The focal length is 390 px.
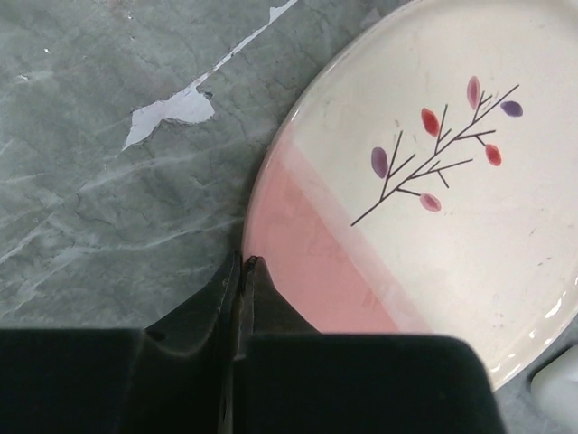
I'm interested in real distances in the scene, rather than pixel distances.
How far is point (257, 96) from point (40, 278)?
0.327ft

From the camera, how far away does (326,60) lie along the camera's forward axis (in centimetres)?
14.4

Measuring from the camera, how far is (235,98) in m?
0.14

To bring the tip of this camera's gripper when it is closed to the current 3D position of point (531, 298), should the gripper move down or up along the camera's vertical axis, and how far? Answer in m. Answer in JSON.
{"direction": "down", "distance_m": 0.027}

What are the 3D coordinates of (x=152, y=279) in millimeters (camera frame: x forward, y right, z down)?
(146, -52, 24)

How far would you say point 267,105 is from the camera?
0.463 feet

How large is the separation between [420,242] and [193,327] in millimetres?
132

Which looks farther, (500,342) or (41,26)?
(500,342)

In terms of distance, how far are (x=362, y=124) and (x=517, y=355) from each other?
177mm

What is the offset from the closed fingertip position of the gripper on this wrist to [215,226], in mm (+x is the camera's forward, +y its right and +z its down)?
(1, -11, -14)

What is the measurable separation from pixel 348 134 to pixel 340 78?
2.1cm

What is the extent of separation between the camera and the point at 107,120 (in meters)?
0.12

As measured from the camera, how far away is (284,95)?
0.466 feet

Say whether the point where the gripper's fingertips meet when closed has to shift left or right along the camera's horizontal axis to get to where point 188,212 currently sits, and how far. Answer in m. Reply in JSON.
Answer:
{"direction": "left", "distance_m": 0.021}

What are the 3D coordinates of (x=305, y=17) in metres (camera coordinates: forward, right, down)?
(0.136, 0.006, -0.069)

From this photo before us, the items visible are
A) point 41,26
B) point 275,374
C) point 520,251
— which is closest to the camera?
point 275,374

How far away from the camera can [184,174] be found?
0.452 ft

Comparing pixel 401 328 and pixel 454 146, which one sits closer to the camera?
pixel 454 146

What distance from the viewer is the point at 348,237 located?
0.557ft

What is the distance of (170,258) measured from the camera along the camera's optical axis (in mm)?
146

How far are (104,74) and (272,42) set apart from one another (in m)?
0.06

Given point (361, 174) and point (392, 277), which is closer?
point (361, 174)

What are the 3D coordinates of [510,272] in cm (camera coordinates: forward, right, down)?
(21.3, 11.6, 2.9)

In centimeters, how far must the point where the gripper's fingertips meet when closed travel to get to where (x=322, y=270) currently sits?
3.9

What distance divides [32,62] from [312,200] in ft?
0.34

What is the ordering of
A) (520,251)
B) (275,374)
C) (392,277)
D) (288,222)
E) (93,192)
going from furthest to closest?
1. (520,251)
2. (392,277)
3. (288,222)
4. (93,192)
5. (275,374)

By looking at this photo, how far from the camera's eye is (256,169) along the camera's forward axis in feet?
0.48
